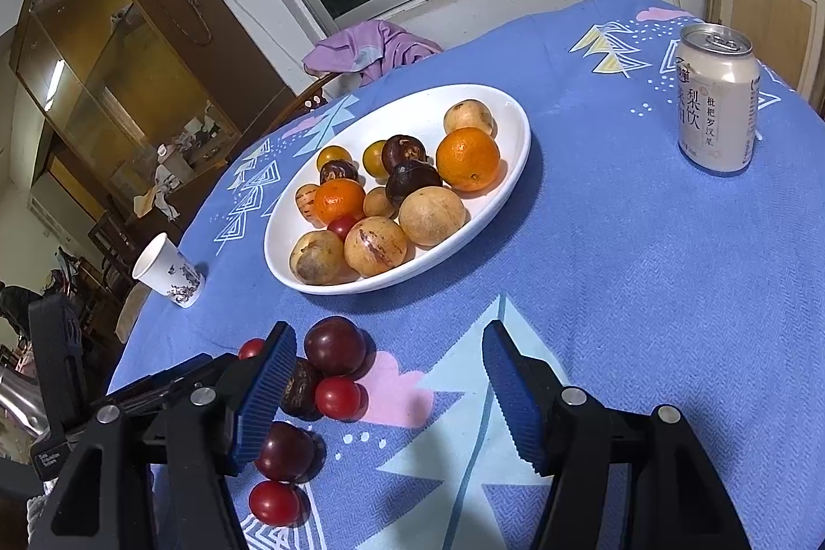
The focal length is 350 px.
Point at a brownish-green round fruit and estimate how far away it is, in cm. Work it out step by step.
Pixel: (431, 215)
Endpoints: (404, 232), (458, 196)
Apparent size = sqrt((458 - 404)^2 + (232 - 196)^2) = 65 px
Actual size: about 4.3 cm
Depth = focal length * actual size / apparent size = 350 * 4.3 / 65 = 23.2 cm
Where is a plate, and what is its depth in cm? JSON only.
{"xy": [415, 114], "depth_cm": 37.1}
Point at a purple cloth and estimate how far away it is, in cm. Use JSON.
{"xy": [371, 47], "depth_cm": 97.9}
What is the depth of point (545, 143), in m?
0.268
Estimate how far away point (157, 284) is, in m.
0.364
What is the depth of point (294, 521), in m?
0.151
